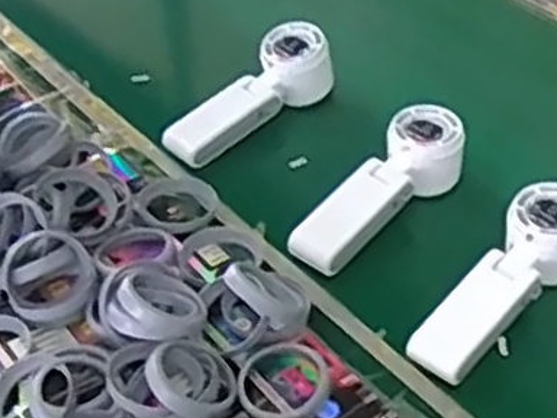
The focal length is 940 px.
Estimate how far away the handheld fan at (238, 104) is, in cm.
80.8
